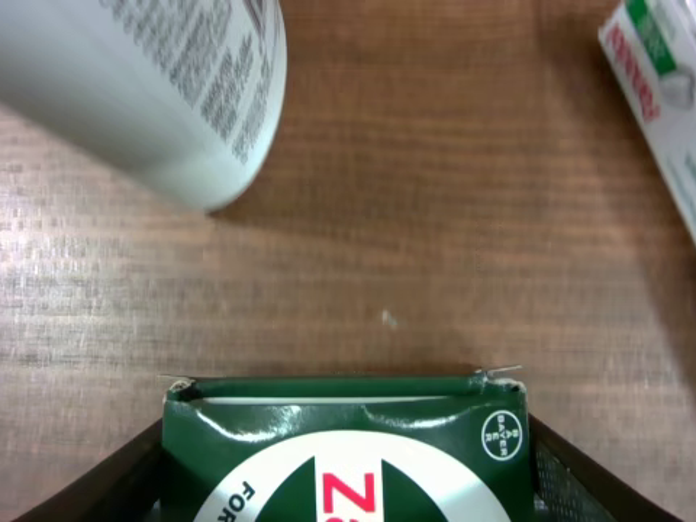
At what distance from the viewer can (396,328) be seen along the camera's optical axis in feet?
0.338

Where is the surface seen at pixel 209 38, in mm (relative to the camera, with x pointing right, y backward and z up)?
(-20, -69, 32)

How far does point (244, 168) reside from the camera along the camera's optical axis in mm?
99

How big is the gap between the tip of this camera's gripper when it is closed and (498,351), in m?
0.034

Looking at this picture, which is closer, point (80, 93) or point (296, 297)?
point (80, 93)

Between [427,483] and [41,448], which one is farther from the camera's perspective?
[41,448]

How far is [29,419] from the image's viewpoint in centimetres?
10.5

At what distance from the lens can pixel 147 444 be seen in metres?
0.075

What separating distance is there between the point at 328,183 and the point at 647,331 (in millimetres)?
77

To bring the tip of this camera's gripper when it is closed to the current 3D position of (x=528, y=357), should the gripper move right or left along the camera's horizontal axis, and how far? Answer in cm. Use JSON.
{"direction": "right", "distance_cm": 3.7}

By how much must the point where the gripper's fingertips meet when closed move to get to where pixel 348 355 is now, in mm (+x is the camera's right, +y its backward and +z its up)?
(-2, -8, 14)

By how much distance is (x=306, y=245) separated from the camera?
0.107 m

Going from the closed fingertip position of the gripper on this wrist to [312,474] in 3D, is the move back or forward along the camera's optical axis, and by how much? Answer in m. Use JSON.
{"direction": "back", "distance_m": 0.023}

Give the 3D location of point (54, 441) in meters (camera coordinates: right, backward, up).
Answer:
(-0.064, -0.104, -0.040)

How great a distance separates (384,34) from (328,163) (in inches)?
1.39

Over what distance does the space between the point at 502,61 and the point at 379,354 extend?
0.075m

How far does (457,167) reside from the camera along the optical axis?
10.7cm

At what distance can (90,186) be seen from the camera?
113mm

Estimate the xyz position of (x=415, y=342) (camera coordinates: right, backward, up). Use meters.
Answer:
(0.015, -0.102, -0.018)

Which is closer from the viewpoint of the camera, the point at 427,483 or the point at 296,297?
the point at 427,483

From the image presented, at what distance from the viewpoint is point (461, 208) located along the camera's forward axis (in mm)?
106

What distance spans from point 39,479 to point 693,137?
15.4 centimetres

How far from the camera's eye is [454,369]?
101 mm

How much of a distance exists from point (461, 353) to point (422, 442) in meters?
0.033

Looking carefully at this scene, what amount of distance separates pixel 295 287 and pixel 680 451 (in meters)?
0.089
